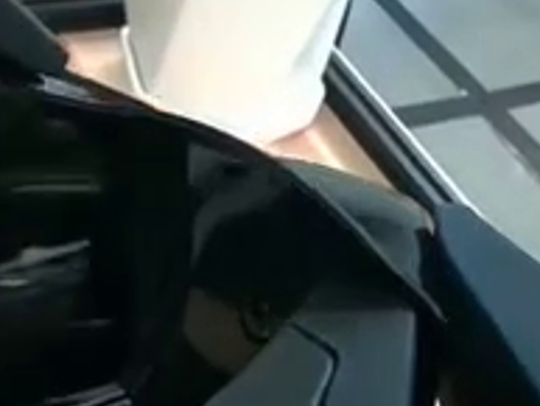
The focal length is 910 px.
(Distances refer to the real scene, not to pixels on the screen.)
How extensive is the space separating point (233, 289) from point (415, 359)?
4.9 cm

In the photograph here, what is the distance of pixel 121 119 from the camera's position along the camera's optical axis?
124mm

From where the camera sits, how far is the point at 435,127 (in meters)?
2.055

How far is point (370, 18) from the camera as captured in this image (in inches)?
92.07

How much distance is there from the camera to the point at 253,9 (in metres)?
0.473

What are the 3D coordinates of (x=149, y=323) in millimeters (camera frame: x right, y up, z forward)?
(-17, -17, 136)

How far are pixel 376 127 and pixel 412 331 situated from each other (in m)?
0.502

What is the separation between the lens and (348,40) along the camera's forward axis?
224.8cm

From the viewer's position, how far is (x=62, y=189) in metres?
0.137

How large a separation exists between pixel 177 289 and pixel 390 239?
4.2 cm

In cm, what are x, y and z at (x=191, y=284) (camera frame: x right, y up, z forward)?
(-1.0, -1.1, 12.6)

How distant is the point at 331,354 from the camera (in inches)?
2.77

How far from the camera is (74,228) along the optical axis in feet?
0.457

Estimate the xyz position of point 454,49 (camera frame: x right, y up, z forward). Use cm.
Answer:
(47.9, 39.8, 230.5)

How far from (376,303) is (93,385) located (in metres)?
0.077

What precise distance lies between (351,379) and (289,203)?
41 millimetres

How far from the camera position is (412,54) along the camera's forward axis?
7.405 ft
